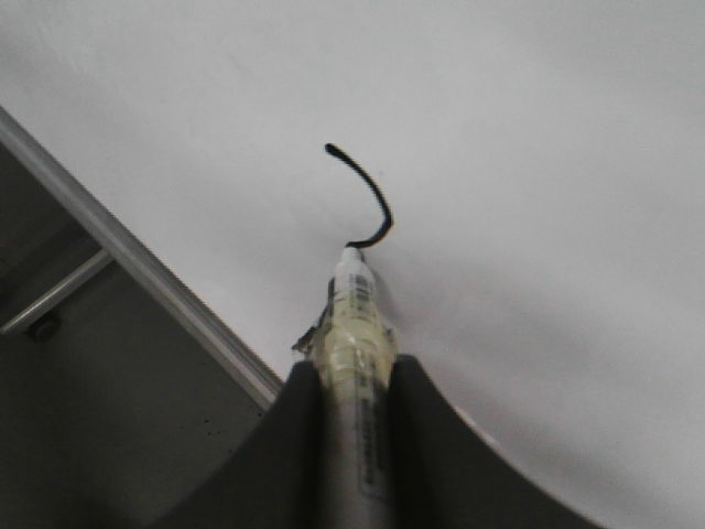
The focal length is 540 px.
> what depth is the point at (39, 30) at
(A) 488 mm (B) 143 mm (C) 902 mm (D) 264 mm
D
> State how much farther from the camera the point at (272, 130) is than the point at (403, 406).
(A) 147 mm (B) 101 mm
B
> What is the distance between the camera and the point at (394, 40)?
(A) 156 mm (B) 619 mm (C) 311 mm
A
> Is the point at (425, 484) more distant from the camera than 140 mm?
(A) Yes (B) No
B
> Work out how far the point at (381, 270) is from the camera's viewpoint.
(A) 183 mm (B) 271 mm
A
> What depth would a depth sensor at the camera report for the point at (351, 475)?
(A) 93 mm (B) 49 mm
A
